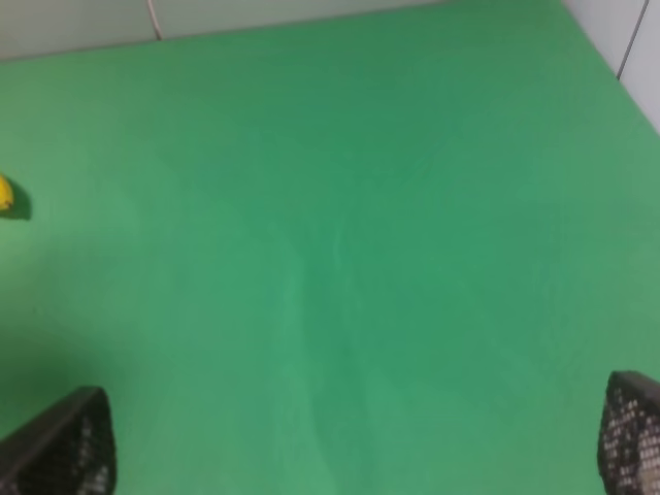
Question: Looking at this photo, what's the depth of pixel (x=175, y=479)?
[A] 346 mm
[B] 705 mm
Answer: [A] 346 mm

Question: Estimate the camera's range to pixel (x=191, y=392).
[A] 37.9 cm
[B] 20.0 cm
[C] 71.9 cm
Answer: [A] 37.9 cm

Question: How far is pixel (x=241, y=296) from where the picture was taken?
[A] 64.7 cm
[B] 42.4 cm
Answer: [B] 42.4 cm

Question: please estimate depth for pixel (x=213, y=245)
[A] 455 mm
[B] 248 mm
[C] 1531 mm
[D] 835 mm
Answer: [A] 455 mm

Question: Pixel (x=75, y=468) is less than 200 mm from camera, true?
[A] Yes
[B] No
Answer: [A] Yes

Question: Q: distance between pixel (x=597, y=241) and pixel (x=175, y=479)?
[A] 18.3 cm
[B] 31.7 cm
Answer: [B] 31.7 cm

